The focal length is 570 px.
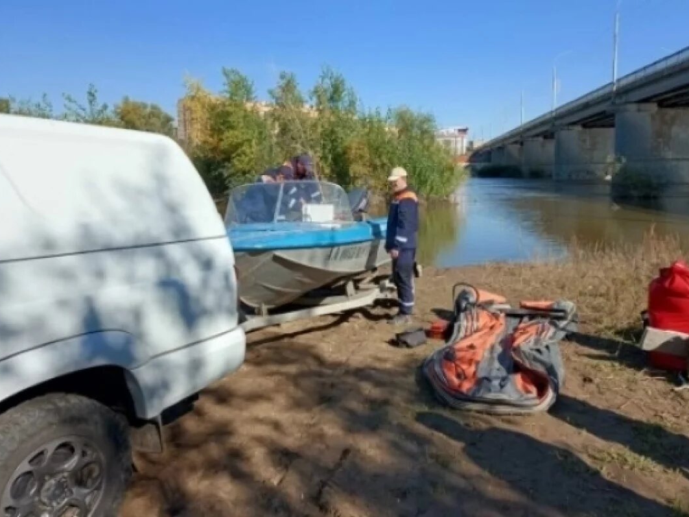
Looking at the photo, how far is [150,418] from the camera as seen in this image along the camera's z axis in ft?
9.72

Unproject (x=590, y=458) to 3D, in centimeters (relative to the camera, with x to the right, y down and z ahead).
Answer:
(152, 124, 351)

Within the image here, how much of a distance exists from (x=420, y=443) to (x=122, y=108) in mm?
45667

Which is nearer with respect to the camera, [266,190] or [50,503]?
[50,503]

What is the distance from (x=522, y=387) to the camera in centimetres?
426

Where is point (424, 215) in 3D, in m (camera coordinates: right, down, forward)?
(3.97, -2.16, 28.41)

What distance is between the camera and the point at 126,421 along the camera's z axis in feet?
9.60

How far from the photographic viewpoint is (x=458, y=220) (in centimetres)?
2572

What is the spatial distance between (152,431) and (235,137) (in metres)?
28.6

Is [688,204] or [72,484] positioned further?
[688,204]

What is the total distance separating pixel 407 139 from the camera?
32.7m

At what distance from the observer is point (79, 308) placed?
8.33ft

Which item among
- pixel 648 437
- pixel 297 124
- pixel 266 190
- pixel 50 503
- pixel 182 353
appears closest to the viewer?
pixel 50 503

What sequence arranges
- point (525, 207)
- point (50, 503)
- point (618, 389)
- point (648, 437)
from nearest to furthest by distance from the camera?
point (50, 503)
point (648, 437)
point (618, 389)
point (525, 207)

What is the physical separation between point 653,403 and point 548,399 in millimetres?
878

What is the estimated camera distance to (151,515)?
3.05 meters

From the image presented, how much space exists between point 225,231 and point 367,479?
1711mm

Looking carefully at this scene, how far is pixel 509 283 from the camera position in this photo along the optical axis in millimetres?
8898

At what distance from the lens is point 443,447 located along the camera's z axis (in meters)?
3.68

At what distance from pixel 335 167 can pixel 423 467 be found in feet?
90.7

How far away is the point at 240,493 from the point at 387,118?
3055 cm

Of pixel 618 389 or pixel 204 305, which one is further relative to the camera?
pixel 618 389

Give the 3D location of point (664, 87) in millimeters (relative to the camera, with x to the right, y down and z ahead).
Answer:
(20999, -11205, 37160)
